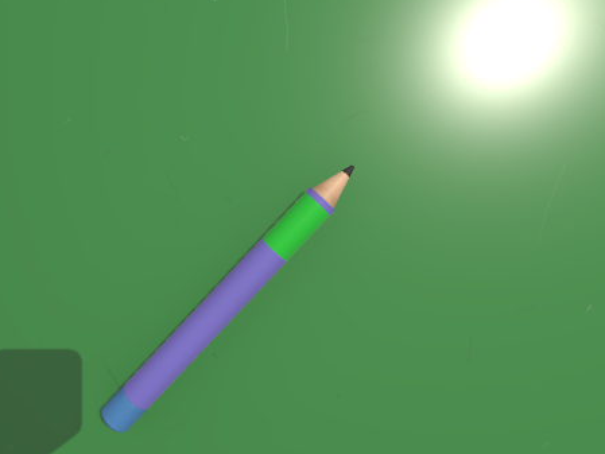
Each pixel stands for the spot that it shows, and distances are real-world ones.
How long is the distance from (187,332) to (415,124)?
10.3 cm

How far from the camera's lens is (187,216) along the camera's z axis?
0.176m

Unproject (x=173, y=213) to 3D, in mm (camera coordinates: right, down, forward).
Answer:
(-45, -5, 175)

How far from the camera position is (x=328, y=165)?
0.576 ft

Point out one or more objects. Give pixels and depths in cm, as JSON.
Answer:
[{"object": "marker", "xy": [224, 302], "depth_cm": 16.6}]

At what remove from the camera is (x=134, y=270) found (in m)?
0.176

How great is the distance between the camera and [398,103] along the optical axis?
0.175 meters

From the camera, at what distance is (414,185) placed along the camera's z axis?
0.579ft

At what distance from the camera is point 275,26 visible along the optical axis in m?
0.173

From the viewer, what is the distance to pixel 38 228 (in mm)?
175

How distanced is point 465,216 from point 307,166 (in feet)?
0.184

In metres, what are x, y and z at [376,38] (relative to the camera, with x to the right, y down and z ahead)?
(0.025, -0.064, 0.174)

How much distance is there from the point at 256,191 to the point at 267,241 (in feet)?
0.065

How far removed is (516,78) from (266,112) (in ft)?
0.278

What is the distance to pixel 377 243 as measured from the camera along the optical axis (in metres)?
0.177
